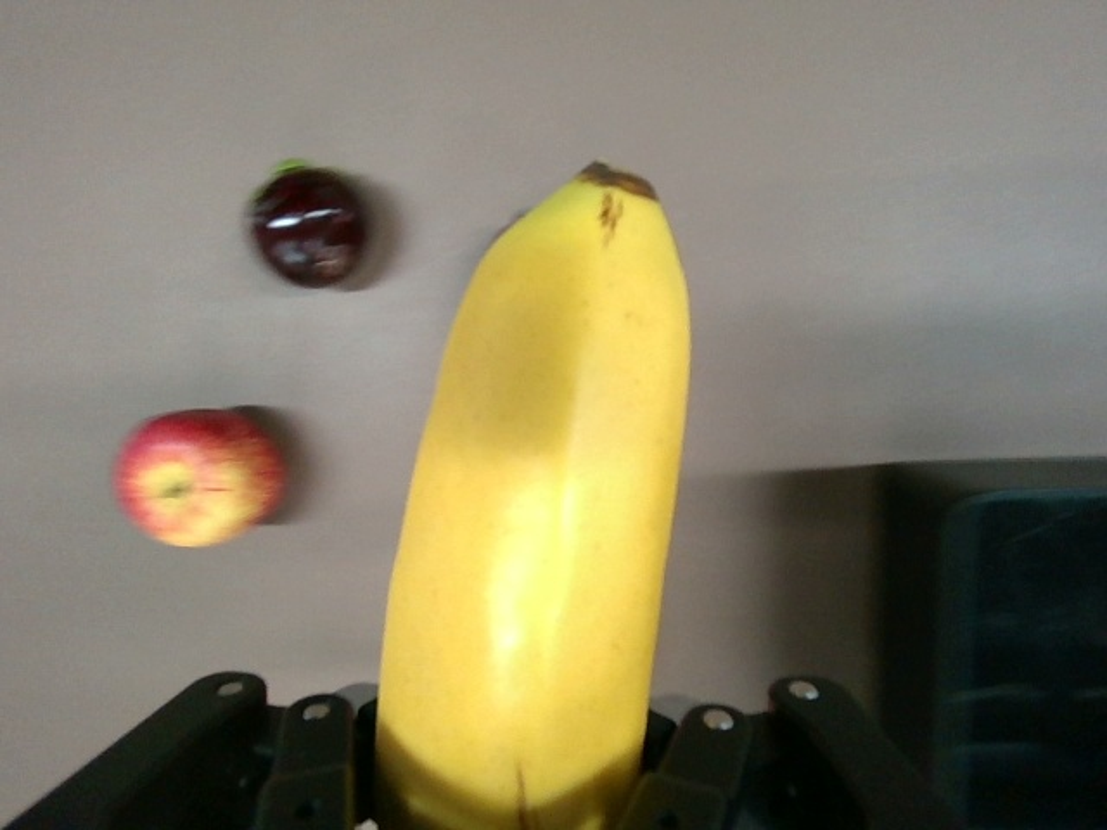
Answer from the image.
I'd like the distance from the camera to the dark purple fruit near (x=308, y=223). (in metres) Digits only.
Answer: 0.325
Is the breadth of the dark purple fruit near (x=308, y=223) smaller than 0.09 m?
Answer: Yes.
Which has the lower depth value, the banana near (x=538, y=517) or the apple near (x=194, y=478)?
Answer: banana
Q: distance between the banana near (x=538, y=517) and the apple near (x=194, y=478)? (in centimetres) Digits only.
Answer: 29.9
